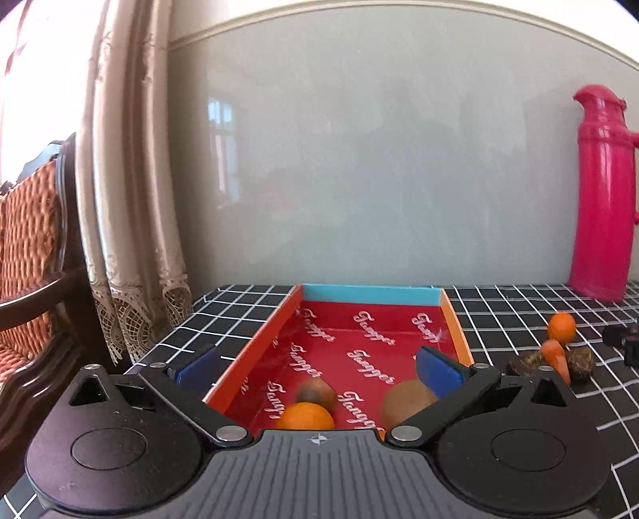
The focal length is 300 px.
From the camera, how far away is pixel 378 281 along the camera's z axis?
1.805ft

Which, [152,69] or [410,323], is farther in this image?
[152,69]

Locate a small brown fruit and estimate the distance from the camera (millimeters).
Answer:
[316,393], 215 millimeters

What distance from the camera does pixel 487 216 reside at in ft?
1.552

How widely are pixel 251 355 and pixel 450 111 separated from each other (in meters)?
0.496

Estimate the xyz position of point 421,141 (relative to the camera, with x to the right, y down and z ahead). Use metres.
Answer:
(0.178, -0.232, 0.460)

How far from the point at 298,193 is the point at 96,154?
397mm

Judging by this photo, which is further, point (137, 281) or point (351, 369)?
point (137, 281)

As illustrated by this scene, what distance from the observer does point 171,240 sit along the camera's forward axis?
1.726ft

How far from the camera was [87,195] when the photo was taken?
418mm

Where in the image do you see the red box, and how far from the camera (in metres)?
(370, 295), 0.348 metres

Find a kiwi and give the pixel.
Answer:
(403, 399)

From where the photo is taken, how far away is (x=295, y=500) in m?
0.041

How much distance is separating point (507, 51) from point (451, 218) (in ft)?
1.219

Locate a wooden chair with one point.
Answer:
(32, 260)

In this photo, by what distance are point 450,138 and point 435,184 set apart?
8.9 cm

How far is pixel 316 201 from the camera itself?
530 millimetres

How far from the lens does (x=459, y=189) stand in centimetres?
47.1

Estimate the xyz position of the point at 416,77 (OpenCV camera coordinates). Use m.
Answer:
(0.172, -0.351, 0.424)

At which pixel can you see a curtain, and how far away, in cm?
[132,200], 48.1 cm

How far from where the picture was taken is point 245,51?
46.0 centimetres

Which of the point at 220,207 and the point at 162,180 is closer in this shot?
the point at 162,180
